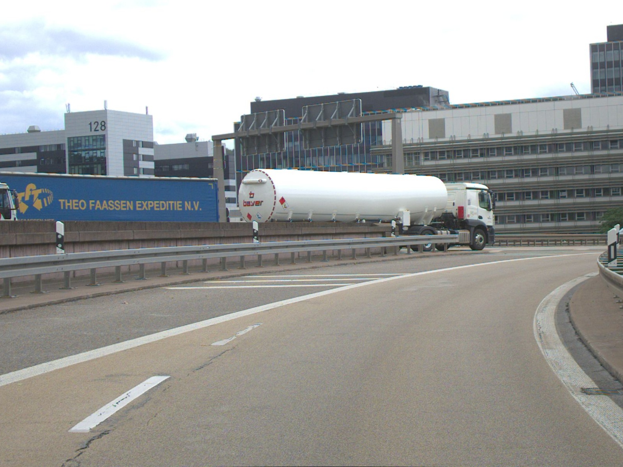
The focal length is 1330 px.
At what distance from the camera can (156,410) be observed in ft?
33.9

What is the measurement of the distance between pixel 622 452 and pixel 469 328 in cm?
964

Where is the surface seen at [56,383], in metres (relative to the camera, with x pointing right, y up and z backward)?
(-2.26, -1.32, -11.82)

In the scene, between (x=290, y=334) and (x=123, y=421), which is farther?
(x=290, y=334)

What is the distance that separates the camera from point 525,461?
8.39 m

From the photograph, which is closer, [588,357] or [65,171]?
[588,357]

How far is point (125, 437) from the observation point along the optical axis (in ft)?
30.0

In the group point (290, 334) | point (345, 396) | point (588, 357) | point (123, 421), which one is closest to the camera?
point (123, 421)

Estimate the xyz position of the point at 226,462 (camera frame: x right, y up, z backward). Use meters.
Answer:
(-0.53, -1.40, -8.23)

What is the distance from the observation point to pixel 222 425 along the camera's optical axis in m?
9.72

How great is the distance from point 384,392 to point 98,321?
25.1 feet

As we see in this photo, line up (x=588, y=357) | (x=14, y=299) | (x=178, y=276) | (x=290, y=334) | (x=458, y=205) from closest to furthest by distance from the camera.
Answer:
(x=588, y=357)
(x=290, y=334)
(x=14, y=299)
(x=178, y=276)
(x=458, y=205)

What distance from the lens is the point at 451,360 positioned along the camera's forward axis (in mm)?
14281

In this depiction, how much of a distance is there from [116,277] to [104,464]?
2073 cm

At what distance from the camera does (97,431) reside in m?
9.32

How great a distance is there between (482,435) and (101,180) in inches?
2209

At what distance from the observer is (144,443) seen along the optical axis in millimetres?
8887

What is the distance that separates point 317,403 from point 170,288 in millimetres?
15207

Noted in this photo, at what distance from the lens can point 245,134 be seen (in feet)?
262

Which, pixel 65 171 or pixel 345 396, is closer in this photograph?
pixel 345 396

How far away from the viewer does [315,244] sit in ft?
125

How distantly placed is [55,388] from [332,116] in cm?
6410

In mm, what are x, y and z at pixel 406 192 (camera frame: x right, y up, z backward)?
(4069, 1765, -56904)
